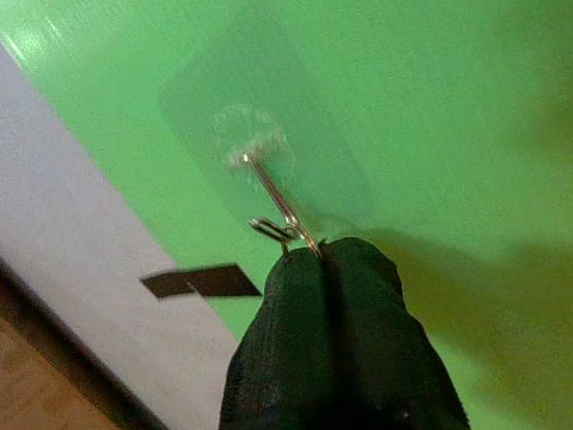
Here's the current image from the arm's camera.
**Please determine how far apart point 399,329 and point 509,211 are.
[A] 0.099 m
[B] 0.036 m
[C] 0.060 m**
B

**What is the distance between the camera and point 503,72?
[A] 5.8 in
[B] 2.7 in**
B

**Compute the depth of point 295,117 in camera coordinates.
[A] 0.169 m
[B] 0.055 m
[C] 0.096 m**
C

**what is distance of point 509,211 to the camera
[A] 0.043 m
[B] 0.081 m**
B

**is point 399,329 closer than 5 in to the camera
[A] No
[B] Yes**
B

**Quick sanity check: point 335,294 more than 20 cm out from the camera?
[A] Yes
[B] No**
B

